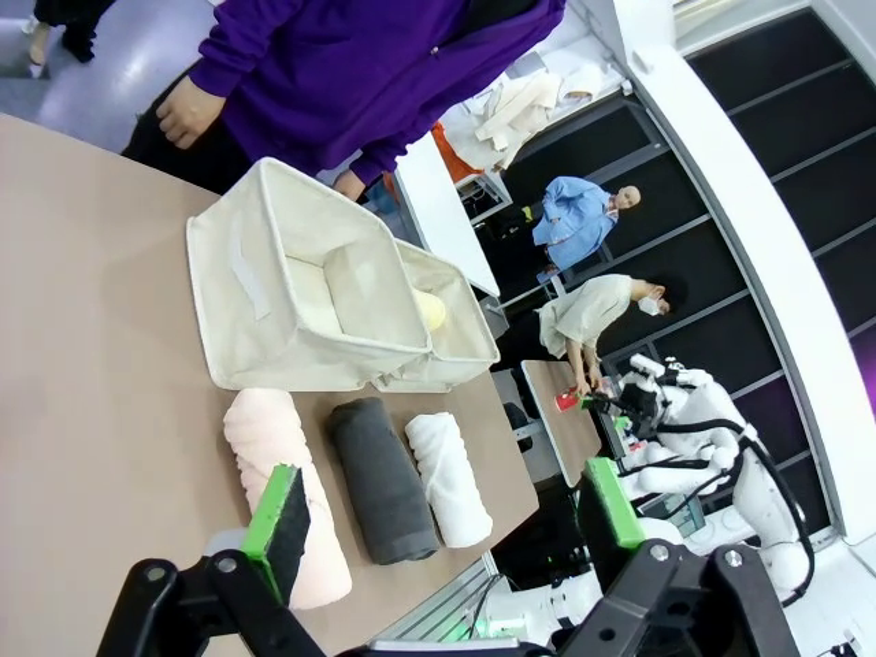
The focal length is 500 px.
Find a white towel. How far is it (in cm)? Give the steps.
Pixel: (449, 474)
Endpoints: (425, 415), (472, 545)
Apparent span = sqrt((472 - 425)^2 + (545 - 415)^2) = 138 px
Actual span ≈ 21.0 cm
Depth = focal length * actual span / apparent span = 500 * 21.0 / 138 = 76.1 cm
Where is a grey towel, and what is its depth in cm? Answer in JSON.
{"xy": [382, 479], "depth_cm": 56.5}
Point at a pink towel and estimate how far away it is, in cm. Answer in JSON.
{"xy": [268, 427], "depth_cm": 44.0}
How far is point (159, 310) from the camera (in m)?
0.45
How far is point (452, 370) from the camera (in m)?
0.82
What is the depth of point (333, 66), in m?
0.63
